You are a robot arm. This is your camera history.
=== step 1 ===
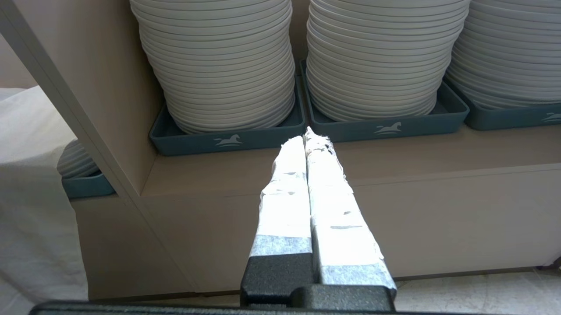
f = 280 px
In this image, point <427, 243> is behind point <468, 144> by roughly 66mm.
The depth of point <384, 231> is 462mm.
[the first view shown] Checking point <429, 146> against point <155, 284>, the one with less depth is point <429, 146>.
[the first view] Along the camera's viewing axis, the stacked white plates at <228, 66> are 378mm out.
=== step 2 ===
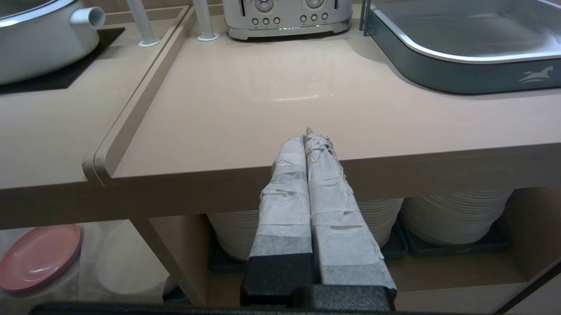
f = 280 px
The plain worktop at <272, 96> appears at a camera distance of 460mm.
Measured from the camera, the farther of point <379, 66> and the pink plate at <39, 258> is the pink plate at <39, 258>.
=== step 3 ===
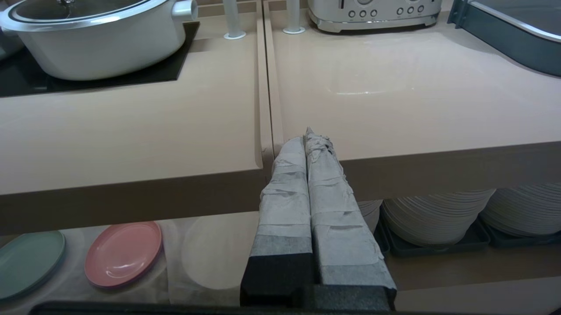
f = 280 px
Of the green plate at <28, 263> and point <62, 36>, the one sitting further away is the green plate at <28, 263>.
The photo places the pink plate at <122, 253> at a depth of 706mm.
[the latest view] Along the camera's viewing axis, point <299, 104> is 440mm out.
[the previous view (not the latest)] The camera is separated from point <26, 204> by 361mm.
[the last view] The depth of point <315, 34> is 652mm.
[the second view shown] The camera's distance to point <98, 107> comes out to 472mm.
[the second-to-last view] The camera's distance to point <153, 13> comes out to 810mm.
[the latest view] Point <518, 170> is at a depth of 369mm.
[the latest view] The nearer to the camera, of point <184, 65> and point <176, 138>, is point <176, 138>.
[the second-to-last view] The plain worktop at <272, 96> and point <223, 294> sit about 511mm from each other.
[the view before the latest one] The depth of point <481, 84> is 414mm.
